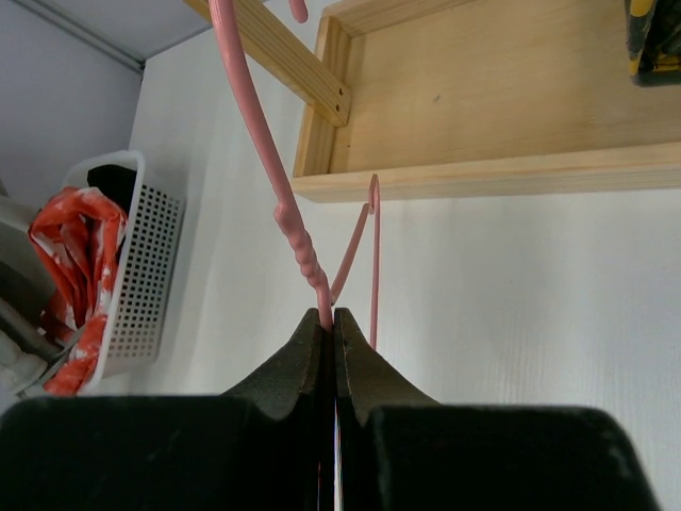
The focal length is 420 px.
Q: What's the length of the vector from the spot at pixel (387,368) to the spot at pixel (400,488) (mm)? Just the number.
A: 65
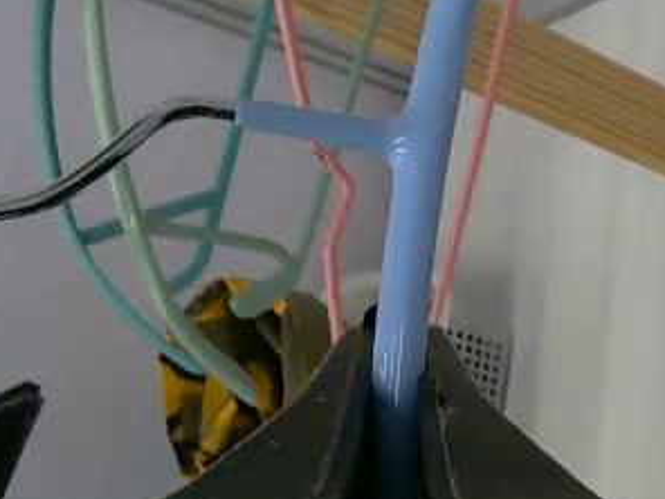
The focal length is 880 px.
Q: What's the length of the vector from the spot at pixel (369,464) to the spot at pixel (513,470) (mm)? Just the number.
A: 14
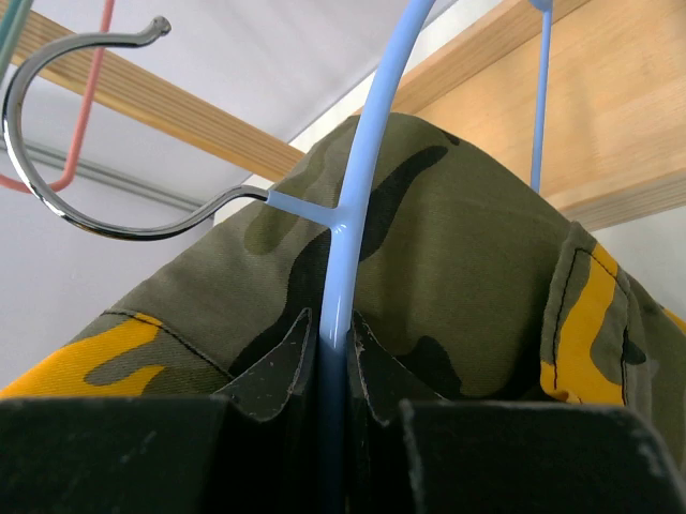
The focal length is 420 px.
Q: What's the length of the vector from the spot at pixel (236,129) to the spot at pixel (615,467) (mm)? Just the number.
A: 453
